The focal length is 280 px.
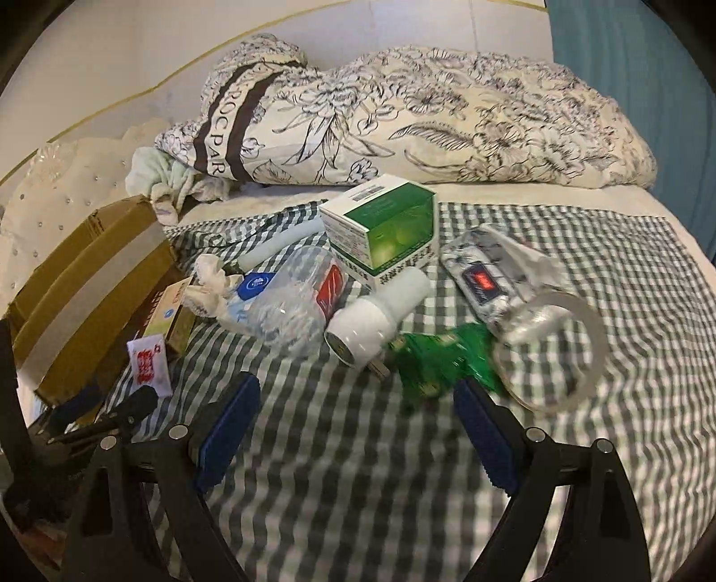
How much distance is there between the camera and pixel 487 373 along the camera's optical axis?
0.563 ft

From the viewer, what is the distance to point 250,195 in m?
0.553

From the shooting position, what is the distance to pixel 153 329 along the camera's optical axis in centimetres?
23.9

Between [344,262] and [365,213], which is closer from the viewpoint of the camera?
[365,213]

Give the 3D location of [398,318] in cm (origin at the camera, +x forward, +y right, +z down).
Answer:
(21.4, 3.1, 1.4)

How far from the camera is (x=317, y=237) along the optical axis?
1.150ft

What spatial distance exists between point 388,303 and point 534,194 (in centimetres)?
35.1

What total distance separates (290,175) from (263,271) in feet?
0.706

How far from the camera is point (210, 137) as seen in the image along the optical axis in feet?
1.326

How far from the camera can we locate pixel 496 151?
1.161 ft

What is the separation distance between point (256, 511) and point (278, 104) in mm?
554

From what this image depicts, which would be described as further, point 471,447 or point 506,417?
point 471,447

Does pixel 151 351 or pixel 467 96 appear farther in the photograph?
pixel 467 96

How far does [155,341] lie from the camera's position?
221 millimetres

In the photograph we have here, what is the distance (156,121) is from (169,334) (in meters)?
1.651

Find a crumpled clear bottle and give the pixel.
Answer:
(291, 305)

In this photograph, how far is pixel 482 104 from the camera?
0.356 metres

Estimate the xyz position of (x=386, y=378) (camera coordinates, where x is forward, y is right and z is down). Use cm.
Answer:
(19.8, 2.1, 5.8)
